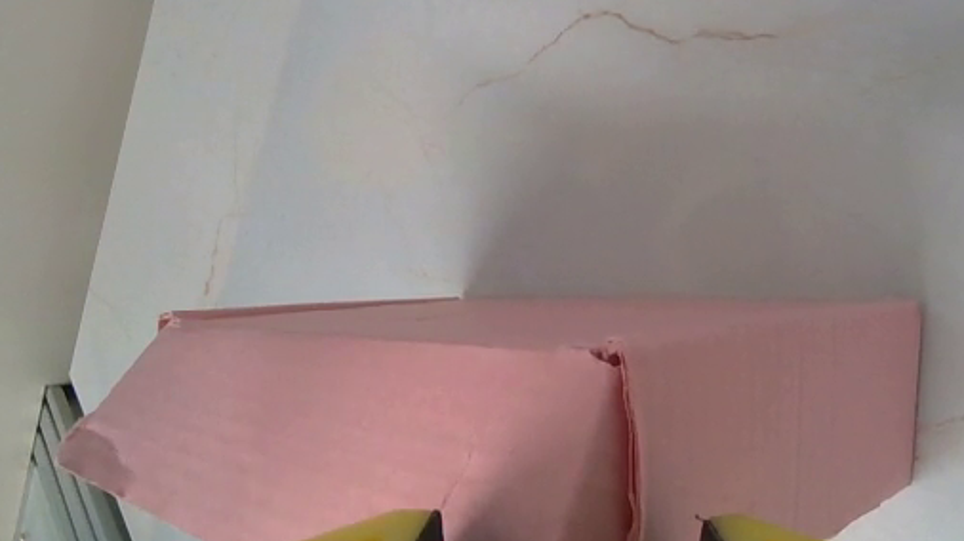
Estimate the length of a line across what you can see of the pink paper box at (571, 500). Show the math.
True span ~ 15.1 cm
Opposite edges: (126, 500), (883, 500)
Apparent span = 883 - 126 = 757 px
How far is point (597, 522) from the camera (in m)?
0.087
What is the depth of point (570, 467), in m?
0.087
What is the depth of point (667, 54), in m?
0.214
